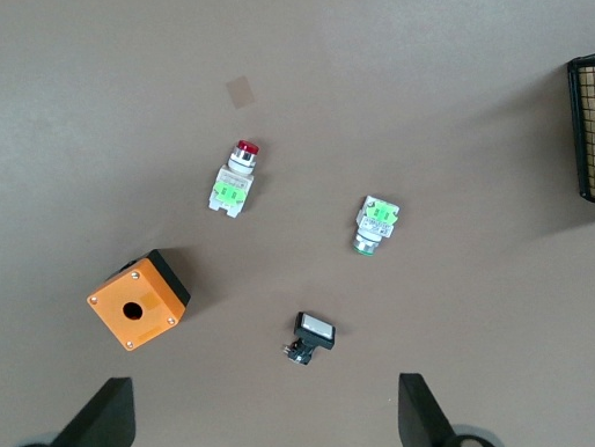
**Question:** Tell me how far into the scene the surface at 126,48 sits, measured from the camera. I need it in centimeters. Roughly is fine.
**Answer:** The image puts the surface at 126,48 at a depth of 47 cm.

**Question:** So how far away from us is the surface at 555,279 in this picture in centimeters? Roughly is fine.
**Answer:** From the viewpoint of this photo, the surface at 555,279 is 55 cm away.

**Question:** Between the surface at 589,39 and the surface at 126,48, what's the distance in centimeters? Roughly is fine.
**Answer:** Between the surface at 589,39 and the surface at 126,48, the distance is 49 cm.

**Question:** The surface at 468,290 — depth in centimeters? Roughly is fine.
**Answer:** The distance from the camera to the surface at 468,290 is 55 cm.

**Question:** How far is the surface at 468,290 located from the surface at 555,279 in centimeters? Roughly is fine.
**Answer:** From the surface at 468,290 to the surface at 555,279 it is 11 cm.

